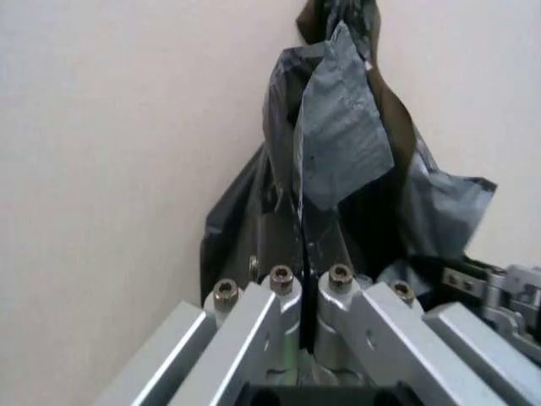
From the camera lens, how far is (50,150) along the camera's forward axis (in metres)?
0.208

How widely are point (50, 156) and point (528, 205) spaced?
715mm

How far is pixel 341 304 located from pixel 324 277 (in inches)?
0.41

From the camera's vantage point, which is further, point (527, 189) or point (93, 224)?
point (527, 189)

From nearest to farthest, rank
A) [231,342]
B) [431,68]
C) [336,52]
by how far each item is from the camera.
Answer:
[231,342]
[336,52]
[431,68]

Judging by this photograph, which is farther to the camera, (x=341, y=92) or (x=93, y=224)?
(x=93, y=224)

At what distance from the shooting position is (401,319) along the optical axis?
2.72 inches

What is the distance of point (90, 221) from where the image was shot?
0.746ft

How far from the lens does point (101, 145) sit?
0.724 feet

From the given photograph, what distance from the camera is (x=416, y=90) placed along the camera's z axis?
1.156 ft

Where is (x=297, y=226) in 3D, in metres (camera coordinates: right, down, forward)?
(0.012, 0.007, 0.115)

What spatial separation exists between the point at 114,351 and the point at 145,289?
0.052 m

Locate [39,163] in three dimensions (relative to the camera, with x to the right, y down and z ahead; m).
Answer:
(-0.174, -0.024, 0.207)

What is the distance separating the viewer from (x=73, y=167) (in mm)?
216

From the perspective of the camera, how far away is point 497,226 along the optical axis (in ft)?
1.562

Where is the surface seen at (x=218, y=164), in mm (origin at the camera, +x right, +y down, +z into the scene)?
(-47, -29, 263)

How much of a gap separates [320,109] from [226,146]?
0.152 metres

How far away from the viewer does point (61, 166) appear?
0.697 feet

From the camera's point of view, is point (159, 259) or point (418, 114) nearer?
point (159, 259)

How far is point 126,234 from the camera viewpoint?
0.240 metres

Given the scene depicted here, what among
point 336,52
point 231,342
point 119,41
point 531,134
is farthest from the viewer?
point 531,134

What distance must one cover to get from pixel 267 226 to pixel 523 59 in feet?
1.759

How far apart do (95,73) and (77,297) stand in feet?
0.463
